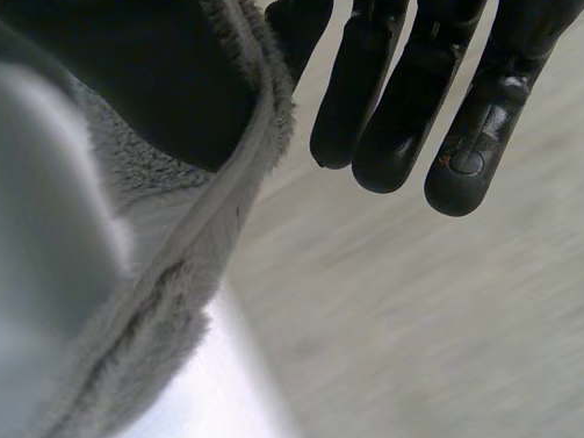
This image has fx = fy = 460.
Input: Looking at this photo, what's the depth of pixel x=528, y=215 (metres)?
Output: That's 0.524 m.
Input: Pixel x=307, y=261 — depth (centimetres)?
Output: Maybe 59.9 cm.
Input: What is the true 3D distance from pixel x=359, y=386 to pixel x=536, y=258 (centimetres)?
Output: Roughly 25.8 cm.
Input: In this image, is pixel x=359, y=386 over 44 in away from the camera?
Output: No.
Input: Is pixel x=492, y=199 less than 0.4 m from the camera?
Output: No.
